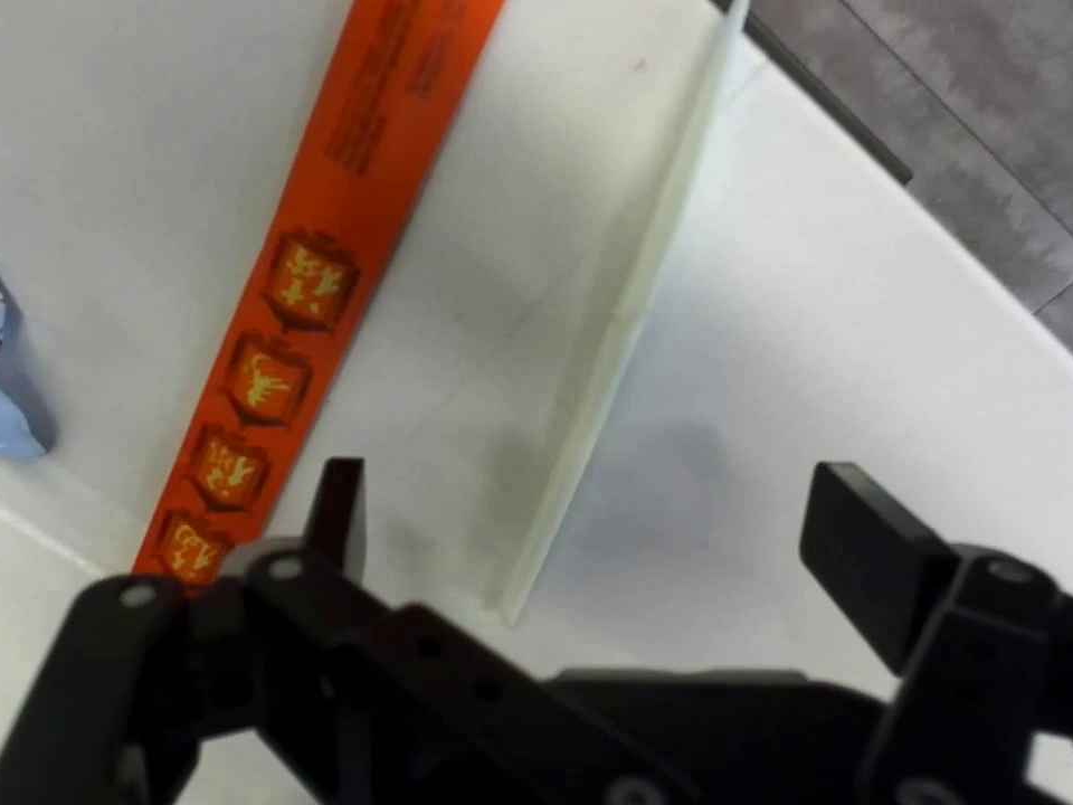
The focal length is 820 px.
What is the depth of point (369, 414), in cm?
20.2
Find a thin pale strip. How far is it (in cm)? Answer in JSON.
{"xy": [623, 337], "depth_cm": 18.5}
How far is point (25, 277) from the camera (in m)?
0.204
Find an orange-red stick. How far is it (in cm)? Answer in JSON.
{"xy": [321, 281], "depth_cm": 18.6}
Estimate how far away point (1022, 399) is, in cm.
17.7
